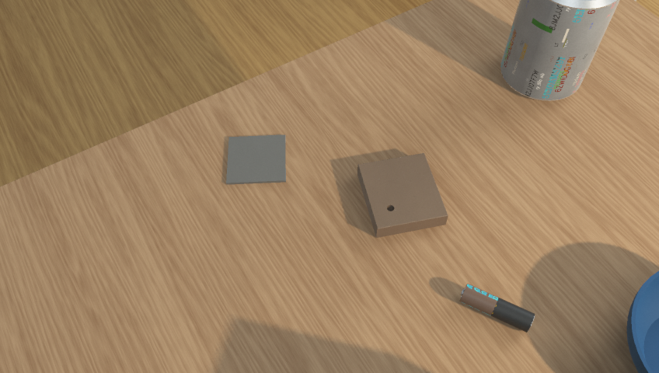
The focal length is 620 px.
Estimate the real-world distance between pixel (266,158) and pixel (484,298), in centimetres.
21.0
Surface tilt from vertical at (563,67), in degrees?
0
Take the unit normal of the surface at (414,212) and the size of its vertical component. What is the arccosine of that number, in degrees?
0
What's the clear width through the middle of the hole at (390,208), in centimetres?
0.6
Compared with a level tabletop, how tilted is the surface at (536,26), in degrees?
90
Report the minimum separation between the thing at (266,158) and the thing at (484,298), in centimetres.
16.5
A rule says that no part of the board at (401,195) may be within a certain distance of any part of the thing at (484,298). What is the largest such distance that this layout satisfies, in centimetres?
5.5
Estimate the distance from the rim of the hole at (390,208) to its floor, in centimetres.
0.6
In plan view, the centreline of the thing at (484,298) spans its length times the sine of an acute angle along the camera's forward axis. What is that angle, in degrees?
28
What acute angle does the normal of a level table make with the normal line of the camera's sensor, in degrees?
35
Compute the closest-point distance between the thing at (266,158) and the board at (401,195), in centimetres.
5.9
